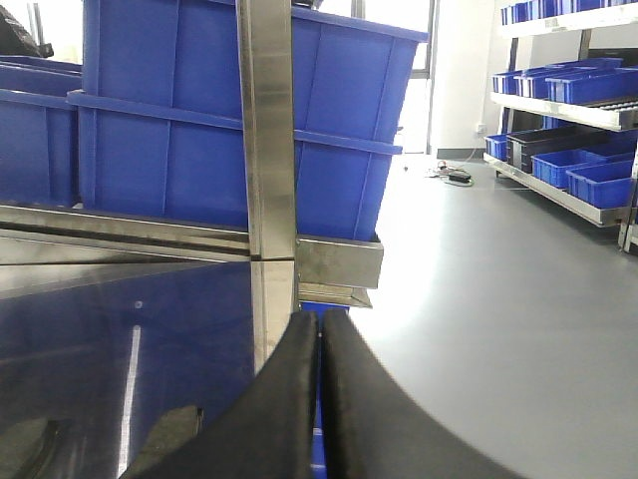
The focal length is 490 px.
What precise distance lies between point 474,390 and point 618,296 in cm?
116.5

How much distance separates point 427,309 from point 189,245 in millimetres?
1881

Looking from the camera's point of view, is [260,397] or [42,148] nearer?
[260,397]

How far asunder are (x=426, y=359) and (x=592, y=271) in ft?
4.399

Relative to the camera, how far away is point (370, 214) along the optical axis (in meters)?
0.768

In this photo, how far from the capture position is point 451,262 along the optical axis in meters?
2.899

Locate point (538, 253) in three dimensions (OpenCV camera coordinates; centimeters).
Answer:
(133.7, 17.2, 300.6)

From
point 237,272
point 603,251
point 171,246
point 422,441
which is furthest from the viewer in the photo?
point 603,251

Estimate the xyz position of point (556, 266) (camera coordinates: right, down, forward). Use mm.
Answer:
(1356, 235, 2822)

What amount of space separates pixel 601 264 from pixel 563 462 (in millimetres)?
1667

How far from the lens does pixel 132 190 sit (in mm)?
730

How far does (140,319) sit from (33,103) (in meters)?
0.397

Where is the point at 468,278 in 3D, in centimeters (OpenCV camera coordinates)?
(81.8, 29.2, 270.1)

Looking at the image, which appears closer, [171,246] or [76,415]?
[76,415]

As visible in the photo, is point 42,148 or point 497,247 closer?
point 42,148

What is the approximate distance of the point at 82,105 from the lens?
2.193ft

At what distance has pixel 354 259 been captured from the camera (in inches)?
29.11

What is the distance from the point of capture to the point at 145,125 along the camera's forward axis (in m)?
0.698

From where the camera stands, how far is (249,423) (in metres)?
0.071

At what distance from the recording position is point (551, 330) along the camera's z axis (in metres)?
2.210

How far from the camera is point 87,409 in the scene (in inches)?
14.88

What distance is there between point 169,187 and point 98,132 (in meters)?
0.122

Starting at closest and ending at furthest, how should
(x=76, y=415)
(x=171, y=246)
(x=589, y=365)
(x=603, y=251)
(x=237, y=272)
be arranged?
1. (x=76, y=415)
2. (x=237, y=272)
3. (x=171, y=246)
4. (x=589, y=365)
5. (x=603, y=251)
